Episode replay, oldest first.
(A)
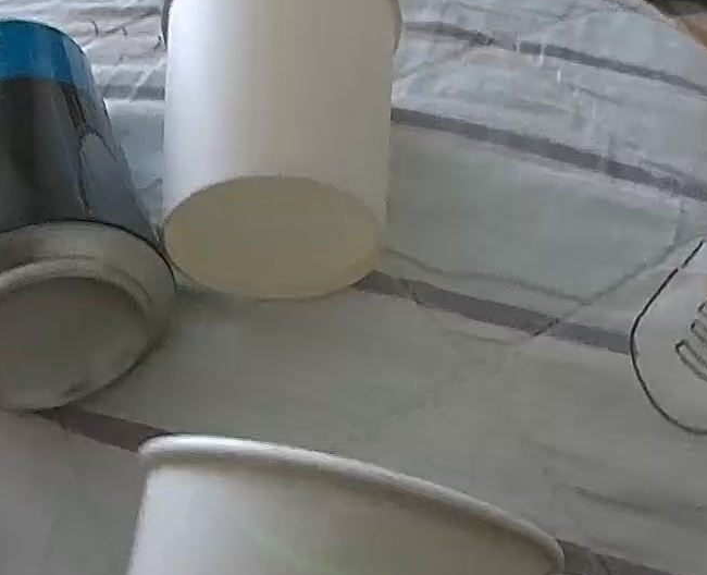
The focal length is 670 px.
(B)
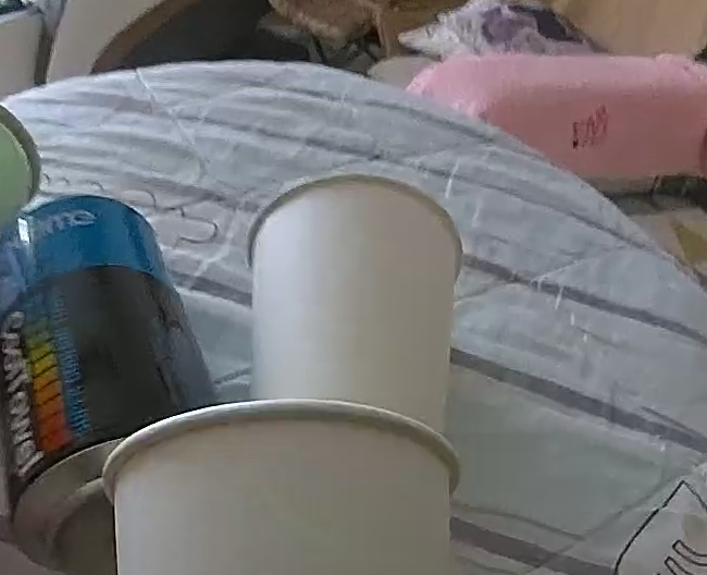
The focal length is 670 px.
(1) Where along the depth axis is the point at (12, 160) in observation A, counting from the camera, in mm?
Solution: 138 mm.
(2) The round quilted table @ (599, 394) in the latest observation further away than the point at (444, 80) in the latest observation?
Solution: No.
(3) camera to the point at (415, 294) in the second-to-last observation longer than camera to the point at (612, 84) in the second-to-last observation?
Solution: No.
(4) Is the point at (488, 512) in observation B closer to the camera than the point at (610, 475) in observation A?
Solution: No.
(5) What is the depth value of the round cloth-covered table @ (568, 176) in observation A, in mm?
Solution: 201 mm.
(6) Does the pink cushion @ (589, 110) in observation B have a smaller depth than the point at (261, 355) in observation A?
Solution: No.
